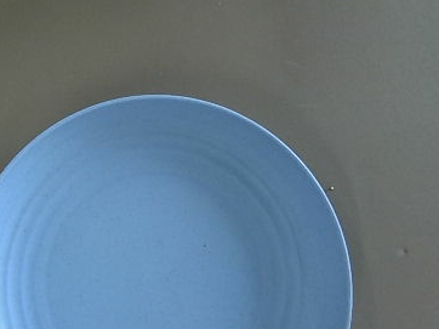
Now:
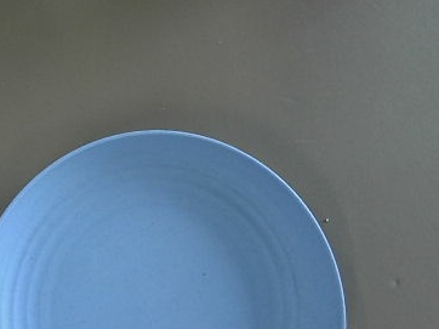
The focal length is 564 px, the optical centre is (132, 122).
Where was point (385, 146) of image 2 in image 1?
[393, 110]
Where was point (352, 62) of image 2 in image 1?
[359, 23]
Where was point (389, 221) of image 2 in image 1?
[398, 188]
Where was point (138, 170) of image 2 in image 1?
[135, 138]
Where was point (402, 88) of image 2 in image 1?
[411, 49]
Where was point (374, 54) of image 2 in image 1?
[382, 13]
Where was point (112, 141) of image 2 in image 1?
[107, 107]
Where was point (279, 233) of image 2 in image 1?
[283, 202]
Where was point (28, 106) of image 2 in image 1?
[19, 72]
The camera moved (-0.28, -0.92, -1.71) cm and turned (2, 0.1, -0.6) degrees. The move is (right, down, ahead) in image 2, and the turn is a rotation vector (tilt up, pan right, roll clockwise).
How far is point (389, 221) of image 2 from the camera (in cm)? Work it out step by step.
Match in image 1: (398, 188)
Lens distortion: small
With the camera's turn undone = (398, 188) rotated by (-2, -0.1, 0.6) degrees = (397, 211)
Shift in y = 211 − 221 = -10 px
Pixels from centre = 211 − 122 = 89 px
Depth = (focal length × move down − pixels from centre × move ahead) / shift = (564 × (-0.92) − 89 × (-1.71)) / (-10) = (-518.88 − (-152.19)) / (-10) = -366.69 / (-10) = 36.7 cm
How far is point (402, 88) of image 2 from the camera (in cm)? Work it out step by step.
Match in image 1: (411, 49)
Lens distortion: small
With the camera's turn undone = (411, 49) rotated by (-2, -0.1, 0.6) degrees = (409, 72)
Shift in y = 72 − 88 = -16 px
Pixels from centre = 72 − 122 = -50 px
Depth = (focal length × move down − pixels from centre × move ahead) / shift = (564 × (-0.92) − (-50) × (-1.71)) / (-16) = (-518.88 − 85.5) / (-16) = -604.38 / (-16) = 37.8 cm
